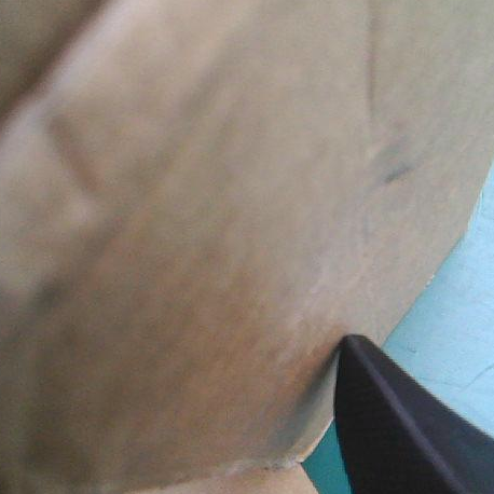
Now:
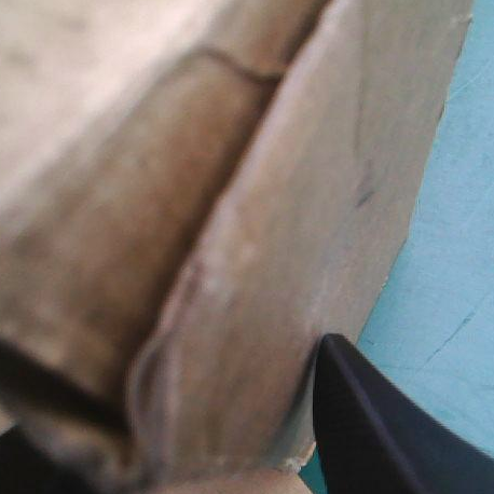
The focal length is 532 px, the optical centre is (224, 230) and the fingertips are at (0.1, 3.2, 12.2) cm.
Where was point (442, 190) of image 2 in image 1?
out of view
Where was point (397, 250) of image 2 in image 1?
[449, 247]
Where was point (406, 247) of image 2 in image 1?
[462, 245]
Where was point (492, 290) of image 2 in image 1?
out of view
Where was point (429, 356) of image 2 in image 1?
[479, 373]
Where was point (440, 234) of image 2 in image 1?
out of view
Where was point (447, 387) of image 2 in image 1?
out of view
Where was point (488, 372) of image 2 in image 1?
out of view
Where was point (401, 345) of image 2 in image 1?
[447, 357]
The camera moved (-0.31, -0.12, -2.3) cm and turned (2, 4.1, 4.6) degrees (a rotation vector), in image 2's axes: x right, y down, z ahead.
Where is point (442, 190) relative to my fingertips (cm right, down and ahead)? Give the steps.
Match in image 1: out of view, so can't triangulate
Depth: about 22.9 cm
Right of the camera = (x - centre x) * depth / focal length = (442 - 224) * 22.9 / 532 = 9.4 cm
Down from the camera = (y - centre y) * depth / focal length = (190 - 230) * 22.9 / 532 = -1.7 cm
Offset = (right, down, depth) - fingertips = (9.4, -1.7, 22.9) - (0.1, 3.2, 12.2) = (9.3, -4.9, 10.7) cm
Between the fingers? no
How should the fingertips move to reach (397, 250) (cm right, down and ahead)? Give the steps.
Match in image 1: (449, 247)
Lens distortion: small, but there's too little parallax to triangulate reliably
Depth: about 20.7 cm
Right of the camera = (x - centre x) * depth / focal length = (397 - 224) * 20.7 / 532 = 6.7 cm
Down from the camera = (y - centre y) * depth / focal length = (250 - 230) * 20.7 / 532 = 0.8 cm
Offset = (right, down, depth) - fingertips = (6.7, 0.8, 20.7) - (0.1, 3.2, 12.2) = (6.6, -2.4, 8.5) cm
Between the fingers? no
